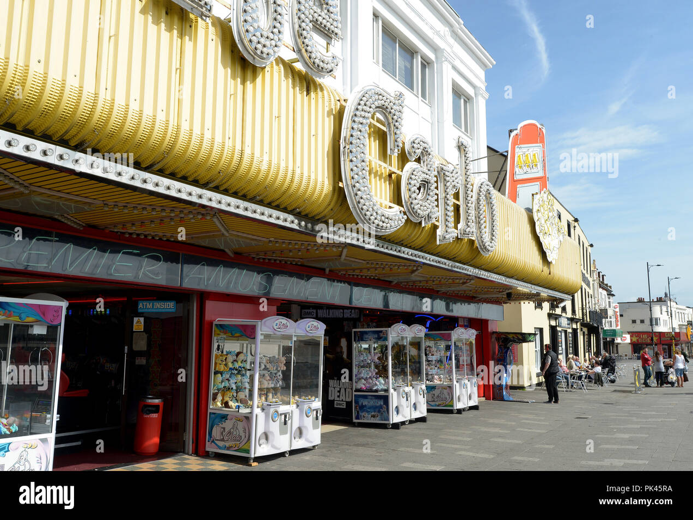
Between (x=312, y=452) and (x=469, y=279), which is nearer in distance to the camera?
(x=312, y=452)

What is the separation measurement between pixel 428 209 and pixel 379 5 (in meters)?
6.76

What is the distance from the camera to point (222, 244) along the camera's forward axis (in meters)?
9.08

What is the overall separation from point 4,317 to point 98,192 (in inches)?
82.5

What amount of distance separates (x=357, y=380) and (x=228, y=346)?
4.94 m

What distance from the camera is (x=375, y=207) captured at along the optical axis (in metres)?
8.71

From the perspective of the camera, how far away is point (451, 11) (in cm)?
1716

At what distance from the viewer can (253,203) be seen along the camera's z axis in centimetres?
692

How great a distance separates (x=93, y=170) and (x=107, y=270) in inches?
122

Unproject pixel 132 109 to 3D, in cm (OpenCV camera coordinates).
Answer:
(-203, -143, 525)

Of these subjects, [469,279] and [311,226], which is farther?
[469,279]

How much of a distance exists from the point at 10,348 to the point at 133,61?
3.84 m

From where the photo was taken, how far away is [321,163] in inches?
312

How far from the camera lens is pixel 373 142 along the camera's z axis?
9.52m

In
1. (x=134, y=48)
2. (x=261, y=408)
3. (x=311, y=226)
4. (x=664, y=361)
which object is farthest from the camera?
(x=664, y=361)

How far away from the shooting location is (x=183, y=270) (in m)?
9.02

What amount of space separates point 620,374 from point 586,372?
7907 mm

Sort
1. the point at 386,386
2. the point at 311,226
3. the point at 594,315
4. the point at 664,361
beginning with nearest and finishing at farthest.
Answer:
1. the point at 311,226
2. the point at 386,386
3. the point at 664,361
4. the point at 594,315

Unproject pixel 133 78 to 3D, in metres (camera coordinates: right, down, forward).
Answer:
(-2.04, -1.73, 5.29)

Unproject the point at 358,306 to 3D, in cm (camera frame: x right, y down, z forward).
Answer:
(29, 114, 1350)

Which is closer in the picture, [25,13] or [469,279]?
[25,13]

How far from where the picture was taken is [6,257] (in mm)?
6595

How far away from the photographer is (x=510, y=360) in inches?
830
